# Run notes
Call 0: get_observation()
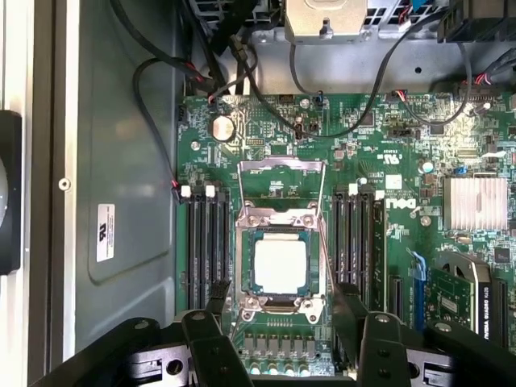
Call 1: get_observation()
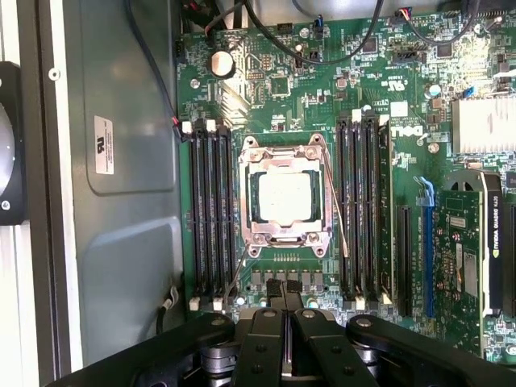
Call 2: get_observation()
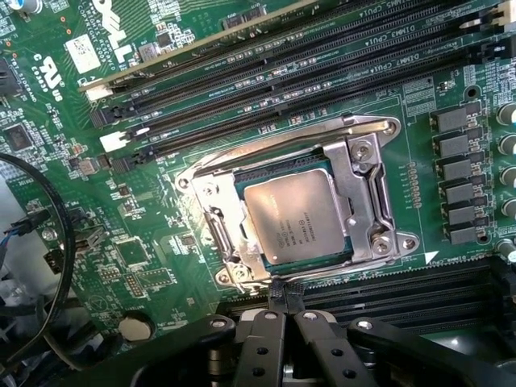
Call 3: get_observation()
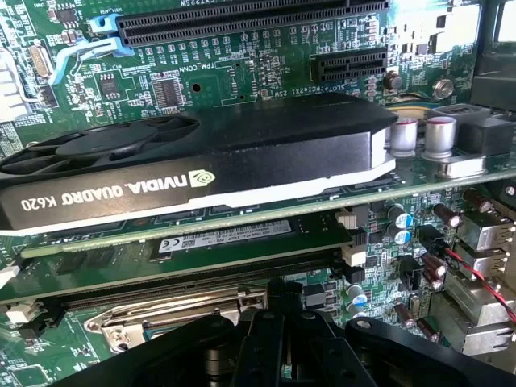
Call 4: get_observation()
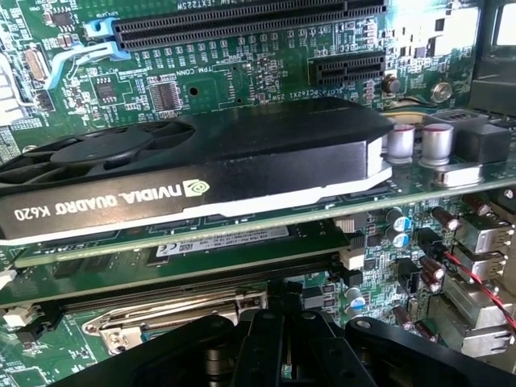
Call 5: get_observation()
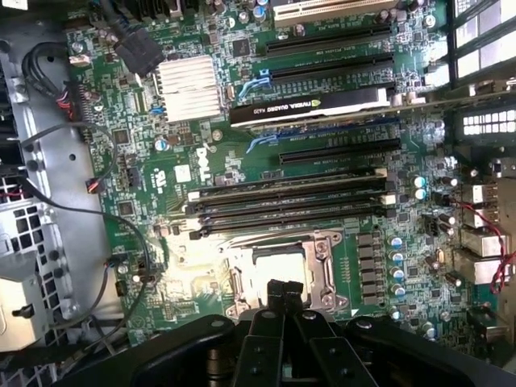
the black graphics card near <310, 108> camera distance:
18 cm
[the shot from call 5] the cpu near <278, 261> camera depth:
26 cm
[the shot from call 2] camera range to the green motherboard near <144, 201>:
16 cm
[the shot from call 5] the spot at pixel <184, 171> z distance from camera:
26 cm
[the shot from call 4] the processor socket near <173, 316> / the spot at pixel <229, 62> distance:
12 cm
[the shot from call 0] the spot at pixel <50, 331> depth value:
13 cm
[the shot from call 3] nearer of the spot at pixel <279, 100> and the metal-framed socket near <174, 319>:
The spot at pixel <279, 100>
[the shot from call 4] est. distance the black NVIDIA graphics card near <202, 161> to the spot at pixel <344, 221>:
8 cm
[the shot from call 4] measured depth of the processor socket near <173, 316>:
16 cm
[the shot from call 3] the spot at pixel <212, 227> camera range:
6 cm
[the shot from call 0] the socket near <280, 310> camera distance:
26 cm
